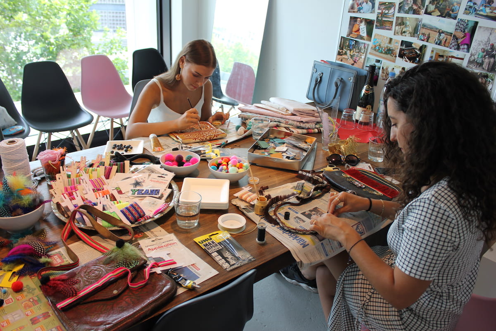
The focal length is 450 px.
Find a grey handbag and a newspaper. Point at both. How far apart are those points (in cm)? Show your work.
Grey handbag: pixel (335, 83), depth: about 242.4 cm
Newspaper: pixel (302, 219), depth: about 147.7 cm
Gap in the image plane: about 68.0 cm
Depth gap = 242.4 - 147.7 = 94.7 cm
Distance = sqrt(gap in the image plane^2 + depth gap^2) = sqrt(68.0^2 + 94.7^2) = 116.6 cm
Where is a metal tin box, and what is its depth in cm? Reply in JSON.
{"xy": [278, 161], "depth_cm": 175.2}
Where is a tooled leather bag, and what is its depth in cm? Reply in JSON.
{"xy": [362, 183], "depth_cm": 167.0}
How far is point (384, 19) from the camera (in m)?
2.394
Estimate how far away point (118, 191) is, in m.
1.519
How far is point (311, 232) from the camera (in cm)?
141.7
